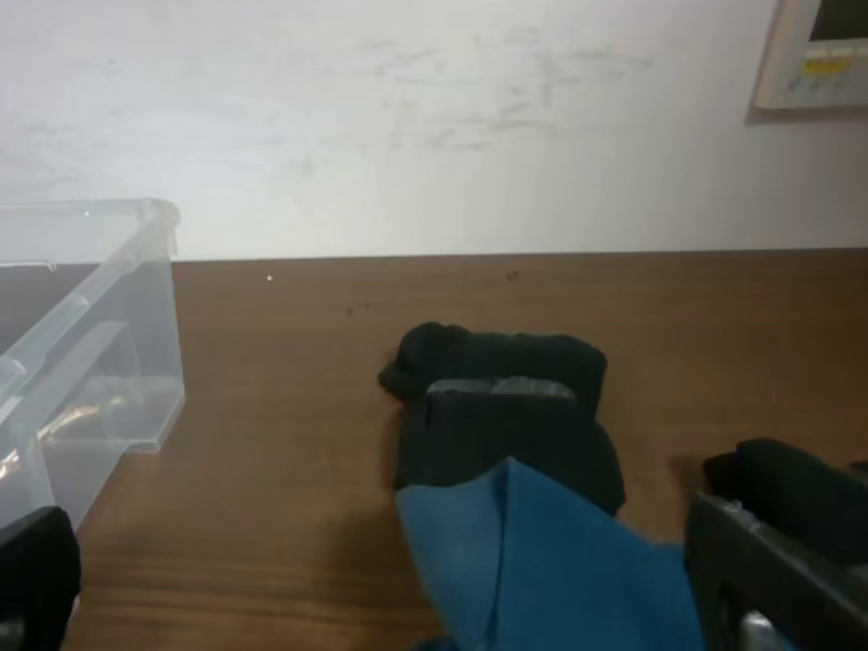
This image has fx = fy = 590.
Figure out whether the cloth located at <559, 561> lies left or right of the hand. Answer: Right.
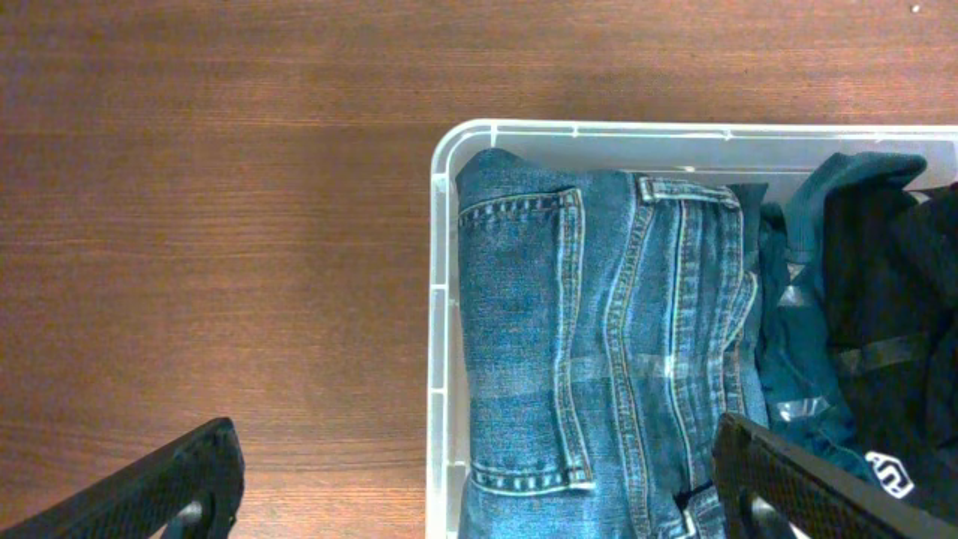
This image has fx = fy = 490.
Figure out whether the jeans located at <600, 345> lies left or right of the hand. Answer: Right.
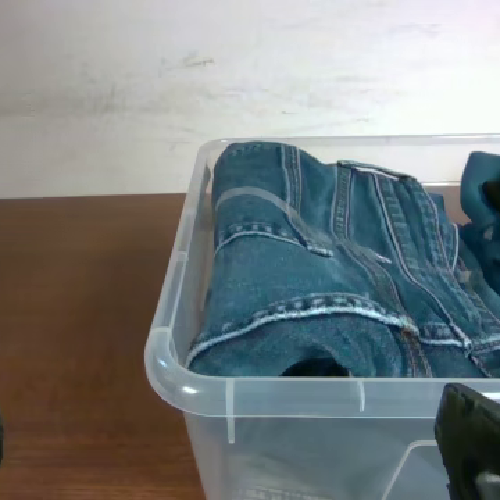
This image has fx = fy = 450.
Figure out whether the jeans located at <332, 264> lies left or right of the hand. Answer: Right.
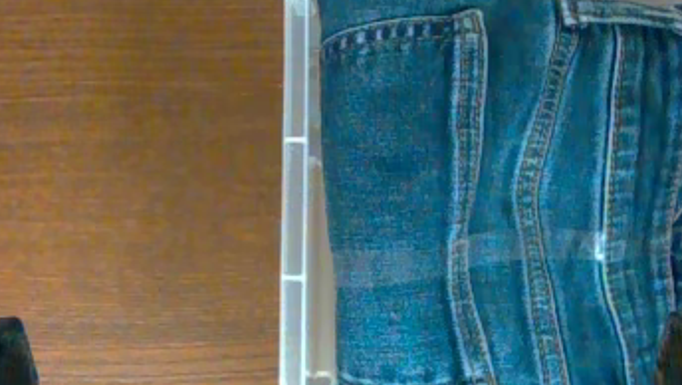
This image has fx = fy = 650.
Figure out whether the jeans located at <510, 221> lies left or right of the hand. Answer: Right.
